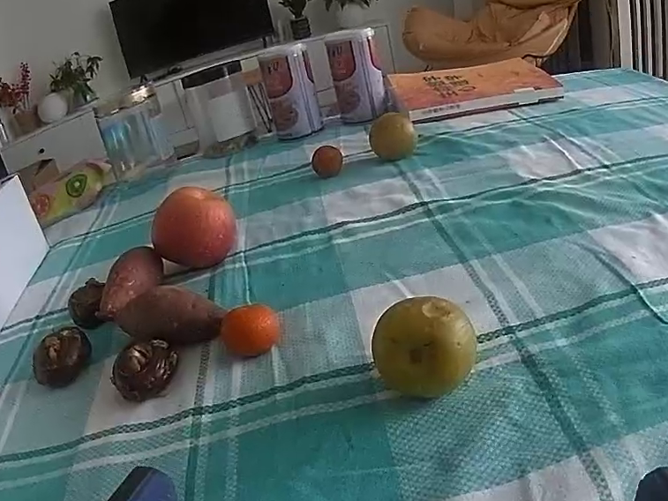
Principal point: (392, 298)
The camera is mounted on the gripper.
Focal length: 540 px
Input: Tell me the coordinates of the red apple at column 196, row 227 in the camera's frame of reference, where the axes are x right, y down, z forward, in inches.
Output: (-6.1, -2.5, 15.0)
